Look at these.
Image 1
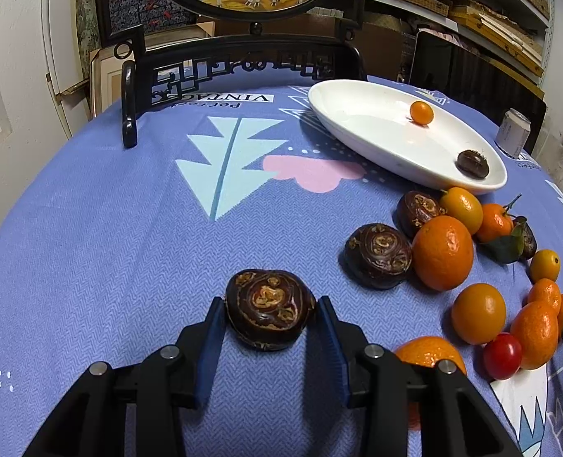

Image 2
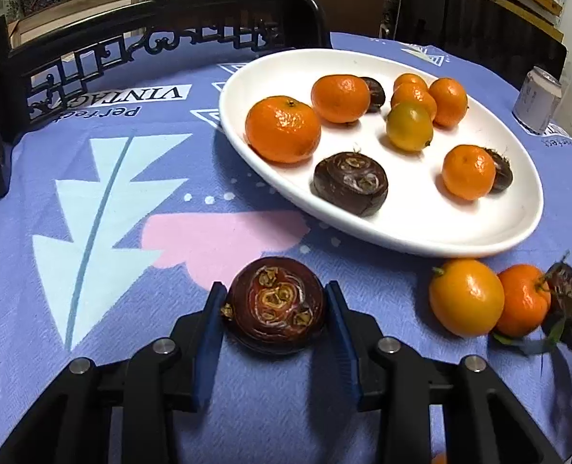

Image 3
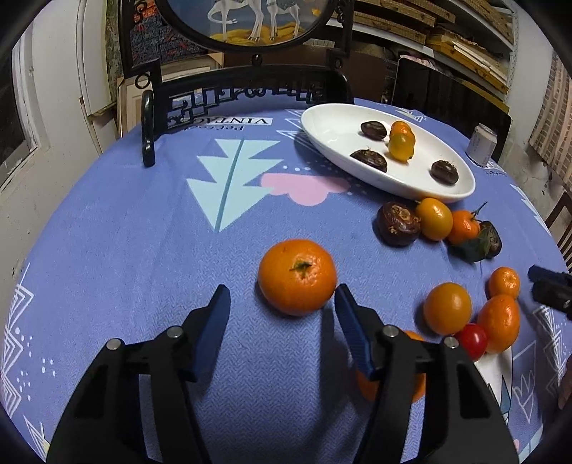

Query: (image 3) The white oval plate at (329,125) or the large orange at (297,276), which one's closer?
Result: large orange
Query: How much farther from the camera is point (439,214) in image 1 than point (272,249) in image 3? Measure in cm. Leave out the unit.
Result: 3.5
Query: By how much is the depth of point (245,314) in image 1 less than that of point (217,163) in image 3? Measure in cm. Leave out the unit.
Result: 12.6
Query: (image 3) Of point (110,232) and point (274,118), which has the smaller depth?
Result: point (110,232)
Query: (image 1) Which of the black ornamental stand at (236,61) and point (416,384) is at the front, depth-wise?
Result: point (416,384)
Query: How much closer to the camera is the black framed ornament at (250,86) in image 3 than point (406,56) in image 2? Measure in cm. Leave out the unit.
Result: 8.9
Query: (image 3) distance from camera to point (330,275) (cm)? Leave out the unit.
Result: 11.5
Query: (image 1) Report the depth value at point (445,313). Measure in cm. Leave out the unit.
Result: 12.8
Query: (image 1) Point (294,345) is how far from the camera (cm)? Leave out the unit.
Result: 11.5
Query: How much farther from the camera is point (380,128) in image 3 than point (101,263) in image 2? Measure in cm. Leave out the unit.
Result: 14.6
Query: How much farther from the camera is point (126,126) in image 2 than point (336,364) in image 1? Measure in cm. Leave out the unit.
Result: 13.1
